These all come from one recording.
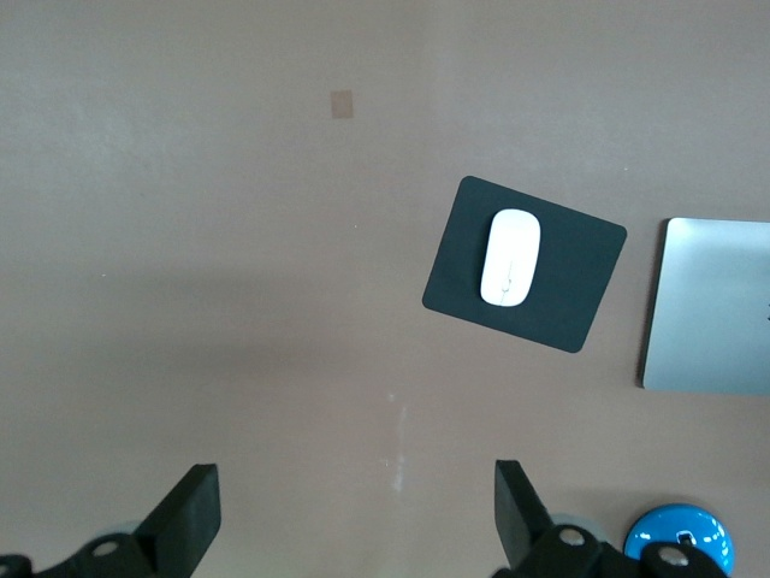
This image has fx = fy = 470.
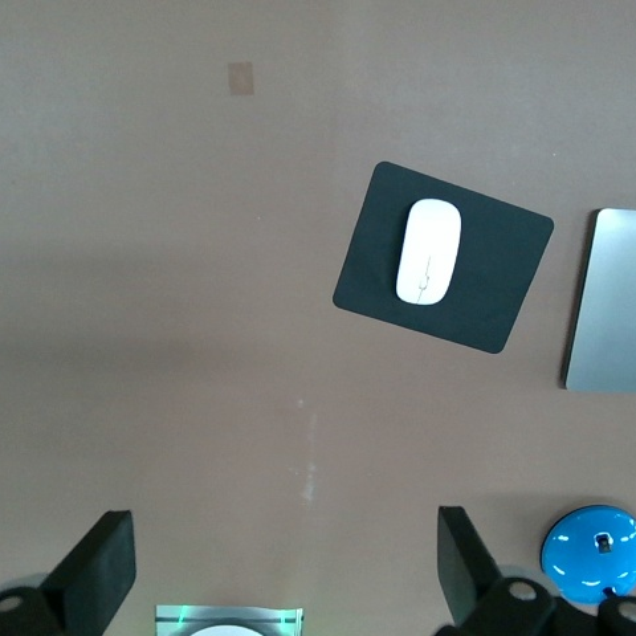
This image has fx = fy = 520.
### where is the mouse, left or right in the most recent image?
Right

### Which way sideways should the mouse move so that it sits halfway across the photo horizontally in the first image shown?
Left

